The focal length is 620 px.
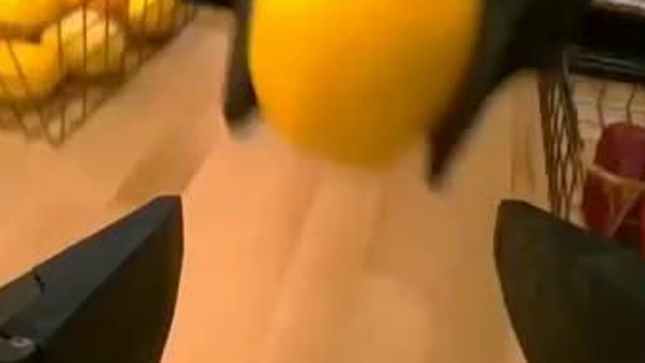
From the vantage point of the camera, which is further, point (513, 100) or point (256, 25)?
point (513, 100)

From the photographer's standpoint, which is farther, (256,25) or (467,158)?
(467,158)

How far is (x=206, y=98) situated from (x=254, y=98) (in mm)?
399

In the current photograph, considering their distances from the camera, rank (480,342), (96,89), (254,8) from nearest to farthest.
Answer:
(254,8)
(480,342)
(96,89)

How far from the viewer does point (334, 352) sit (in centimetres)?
37.7

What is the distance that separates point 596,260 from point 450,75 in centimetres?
6.7

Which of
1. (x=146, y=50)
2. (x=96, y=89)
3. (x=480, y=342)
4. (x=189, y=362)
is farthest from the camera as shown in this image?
(x=146, y=50)

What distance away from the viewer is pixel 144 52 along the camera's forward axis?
0.583 meters

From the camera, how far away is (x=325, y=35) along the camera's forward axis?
126 millimetres

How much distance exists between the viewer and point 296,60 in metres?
0.130

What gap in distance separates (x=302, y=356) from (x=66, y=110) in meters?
0.296

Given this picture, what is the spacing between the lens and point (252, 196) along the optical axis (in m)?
0.460

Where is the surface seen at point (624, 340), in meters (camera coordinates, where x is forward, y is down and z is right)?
(0.077, 0.018, 0.035)

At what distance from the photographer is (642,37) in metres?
0.198

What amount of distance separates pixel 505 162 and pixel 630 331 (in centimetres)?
45.5

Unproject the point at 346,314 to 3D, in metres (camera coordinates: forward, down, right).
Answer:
(0.397, 0.081, 0.014)

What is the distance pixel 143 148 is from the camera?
487 mm

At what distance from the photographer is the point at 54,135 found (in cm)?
48.8

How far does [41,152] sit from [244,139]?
0.161 meters

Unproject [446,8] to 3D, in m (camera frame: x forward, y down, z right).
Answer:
(0.131, -0.037, 0.026)

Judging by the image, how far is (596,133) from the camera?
55.2 cm

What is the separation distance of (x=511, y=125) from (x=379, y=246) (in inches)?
7.56
